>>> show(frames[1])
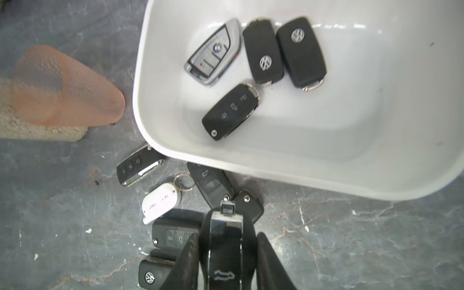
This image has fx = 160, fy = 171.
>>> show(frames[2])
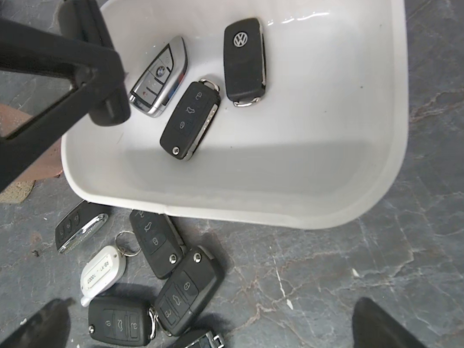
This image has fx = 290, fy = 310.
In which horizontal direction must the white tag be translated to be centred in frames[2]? right
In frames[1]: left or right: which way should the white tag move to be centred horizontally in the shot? right
